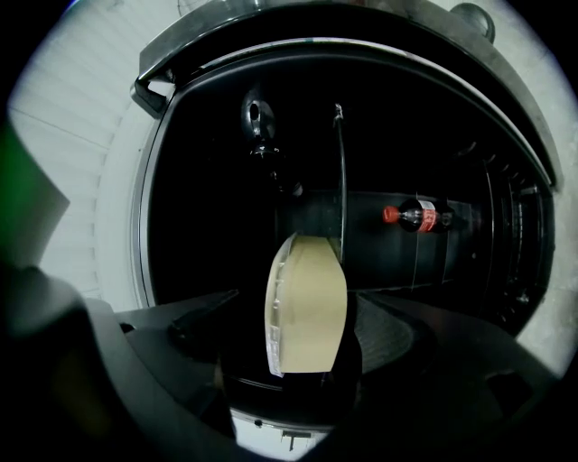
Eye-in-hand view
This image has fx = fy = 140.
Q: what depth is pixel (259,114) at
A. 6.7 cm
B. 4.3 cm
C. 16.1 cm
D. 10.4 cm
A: D. 10.4 cm
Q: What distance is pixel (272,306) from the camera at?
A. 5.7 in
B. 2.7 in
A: B. 2.7 in
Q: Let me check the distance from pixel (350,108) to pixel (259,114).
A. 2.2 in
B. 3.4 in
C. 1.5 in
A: B. 3.4 in
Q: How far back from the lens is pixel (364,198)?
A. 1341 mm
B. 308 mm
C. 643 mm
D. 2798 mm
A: B. 308 mm
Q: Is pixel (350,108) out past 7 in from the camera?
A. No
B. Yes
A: A. No
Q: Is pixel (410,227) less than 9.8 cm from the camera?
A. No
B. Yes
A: A. No
